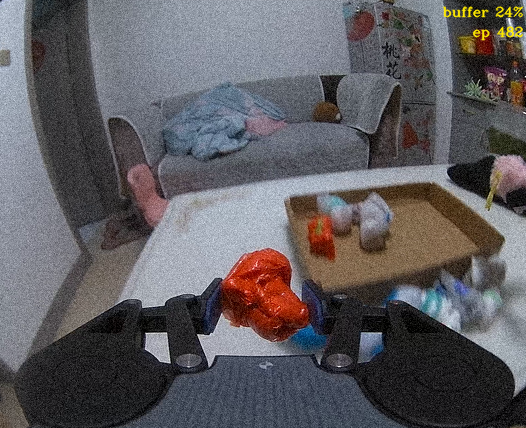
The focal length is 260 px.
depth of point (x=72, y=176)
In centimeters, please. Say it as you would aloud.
one hundred sixty-three centimetres
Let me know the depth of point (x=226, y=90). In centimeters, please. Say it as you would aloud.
one hundred fifty-eight centimetres
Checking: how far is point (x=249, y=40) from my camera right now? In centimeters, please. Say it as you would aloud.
one hundred fifty-seven centimetres
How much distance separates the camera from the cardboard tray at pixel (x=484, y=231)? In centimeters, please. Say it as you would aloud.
thirty centimetres
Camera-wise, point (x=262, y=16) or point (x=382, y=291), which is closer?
point (x=382, y=291)
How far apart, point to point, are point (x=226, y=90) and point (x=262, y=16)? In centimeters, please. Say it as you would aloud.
sixty-eight centimetres
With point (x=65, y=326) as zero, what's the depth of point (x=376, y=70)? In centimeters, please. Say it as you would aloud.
fifty-four centimetres
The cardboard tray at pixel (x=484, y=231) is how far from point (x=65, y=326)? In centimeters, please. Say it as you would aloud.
one hundred fifty-one centimetres
